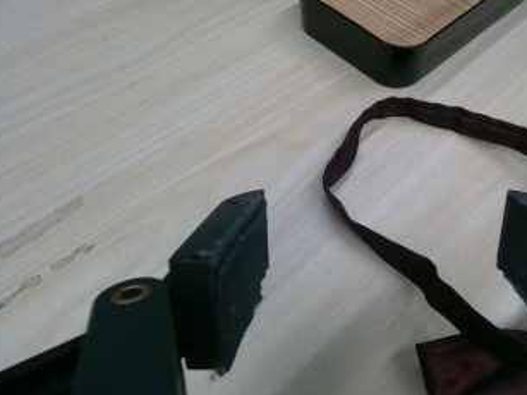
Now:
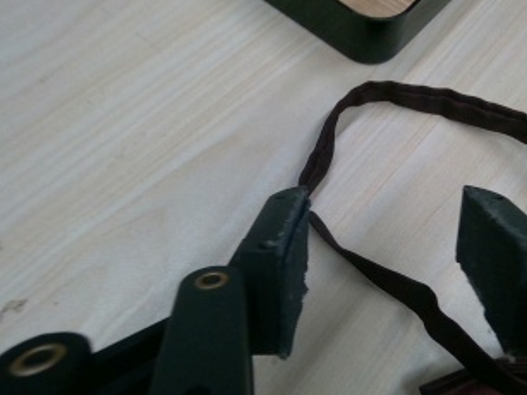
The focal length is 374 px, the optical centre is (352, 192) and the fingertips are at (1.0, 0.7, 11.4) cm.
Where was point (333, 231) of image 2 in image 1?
[352, 214]
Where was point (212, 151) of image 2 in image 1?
[255, 145]
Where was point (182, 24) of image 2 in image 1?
[243, 51]
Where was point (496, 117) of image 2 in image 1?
[501, 132]
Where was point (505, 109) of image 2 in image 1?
[508, 124]
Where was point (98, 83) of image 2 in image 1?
[172, 89]
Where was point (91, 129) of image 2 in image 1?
[163, 122]
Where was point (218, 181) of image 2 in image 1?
[258, 168]
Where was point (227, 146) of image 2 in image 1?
[268, 142]
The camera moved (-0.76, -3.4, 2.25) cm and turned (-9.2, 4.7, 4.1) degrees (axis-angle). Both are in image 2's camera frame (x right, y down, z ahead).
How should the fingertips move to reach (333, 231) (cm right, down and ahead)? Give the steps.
In image 1: (352, 214)
Lens distortion: small
With the camera's turn undone = (352, 214) rotated by (9.2, -4.7, -4.1) degrees = (321, 155)
Disparity in y = 155 - 231 = -76 px
Pixels from centre = 155 - 192 = -37 px
Depth = (focal length * move down - pixels from centre * move ahead) / disparity = (374 * (-3.4) - (-37) * 2.25) / (-76) = (-1271.6 - (-83.25)) / (-76) = -1188.35 / (-76) = 15.6 cm
Right of the camera = (x - centre x) * depth / focal length = (333 - 352) * 15.6 / 374 = -0.8 cm
Down from the camera = (y - centre y) * depth / focal length = (231 - 192) * 15.6 / 374 = 1.6 cm
From the fingertips = (right, down, depth) - fingertips = (-0.8, 1.6, 15.6) - (1.0, 0.7, 11.4) = (-1.8, 0.9, 4.2) cm
Between the fingers? no
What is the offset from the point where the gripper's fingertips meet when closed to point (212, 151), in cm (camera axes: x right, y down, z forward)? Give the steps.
In image 1: (255, 145)
Lens distortion: small
With the camera's turn undone = (255, 145) rotated by (9.2, -4.7, -4.1) degrees = (212, 89)
Disparity in y = 89 - 151 = -62 px
Pixels from centre = 89 - 192 = -103 px
Depth = (focal length * move down - pixels from centre * move ahead) / disparity = (374 * (-3.4) - (-103) * 2.25) / (-62) = (-1271.6 - (-231.75)) / (-62) = -1039.85 / (-62) = 16.8 cm
Right of the camera = (x - centre x) * depth / focal length = (212 - 352) * 16.8 / 374 = -6.3 cm
Down from the camera = (y - centre y) * depth / focal length = (151 - 192) * 16.8 / 374 = -1.8 cm
From the fingertips = (right, down, depth) - fingertips = (-6.3, -1.8, 16.8) - (1.0, 0.7, 11.4) = (-7.3, -2.5, 5.4) cm
Between the fingers? no
